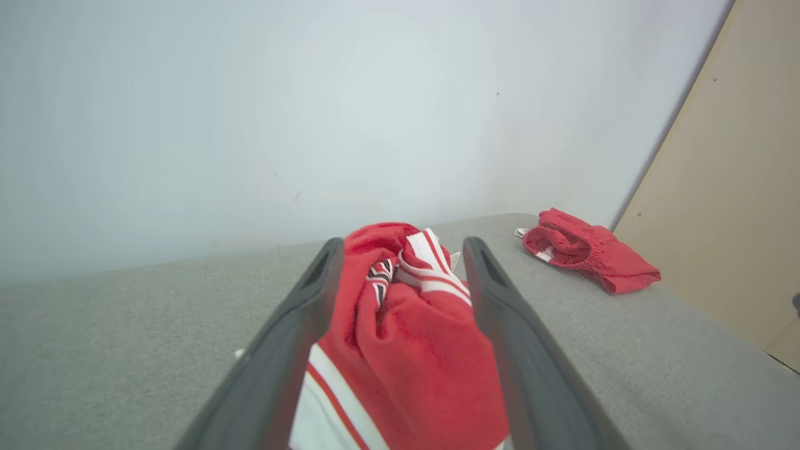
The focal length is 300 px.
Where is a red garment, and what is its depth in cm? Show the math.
Position in the image: (587, 256)
Edge pixels: (536, 226), (654, 282)
Size in pixels = sqrt((654 - 536)^2 + (282 - 226)^2) = 131 px
True size: about 18.7 cm
Depth = focal length * true size / size in pixels = 300 * 18.7 / 131 = 42.8 cm
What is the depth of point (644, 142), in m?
0.977
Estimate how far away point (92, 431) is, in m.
0.154
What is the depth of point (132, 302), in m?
0.239
